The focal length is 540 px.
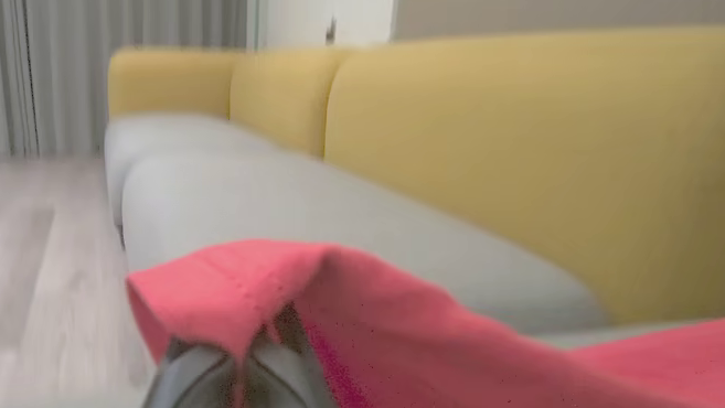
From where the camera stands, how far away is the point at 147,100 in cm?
252.5

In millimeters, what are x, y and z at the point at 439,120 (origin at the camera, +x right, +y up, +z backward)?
(151, 169, -1183)

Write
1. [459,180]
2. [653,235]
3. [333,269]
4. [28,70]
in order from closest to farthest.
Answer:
1. [333,269]
2. [653,235]
3. [459,180]
4. [28,70]

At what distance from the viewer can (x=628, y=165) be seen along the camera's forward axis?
32.04 inches

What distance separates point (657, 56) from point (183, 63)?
2214 mm

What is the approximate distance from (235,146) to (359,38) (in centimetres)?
82.1

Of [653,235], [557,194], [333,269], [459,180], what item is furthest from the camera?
[459,180]

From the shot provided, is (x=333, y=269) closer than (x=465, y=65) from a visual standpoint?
Yes

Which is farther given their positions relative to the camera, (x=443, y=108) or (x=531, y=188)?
(x=443, y=108)

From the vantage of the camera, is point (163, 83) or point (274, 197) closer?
point (274, 197)

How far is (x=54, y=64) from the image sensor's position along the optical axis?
3005 mm

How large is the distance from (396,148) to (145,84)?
1.69 meters

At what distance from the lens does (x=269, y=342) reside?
0.264ft

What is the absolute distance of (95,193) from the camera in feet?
7.48

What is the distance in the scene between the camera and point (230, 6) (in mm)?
3447

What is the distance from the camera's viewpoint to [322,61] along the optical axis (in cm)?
175.8

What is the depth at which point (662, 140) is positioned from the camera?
30.54 inches

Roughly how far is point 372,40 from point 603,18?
983 mm

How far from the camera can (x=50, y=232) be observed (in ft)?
5.66

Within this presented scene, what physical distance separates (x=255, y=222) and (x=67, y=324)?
64.3 centimetres

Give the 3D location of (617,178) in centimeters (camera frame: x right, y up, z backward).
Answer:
(33.9, 3.4, -83.0)

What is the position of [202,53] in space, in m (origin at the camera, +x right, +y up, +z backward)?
(-0.795, 0.763, -2.657)

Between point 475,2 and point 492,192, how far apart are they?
0.75 metres
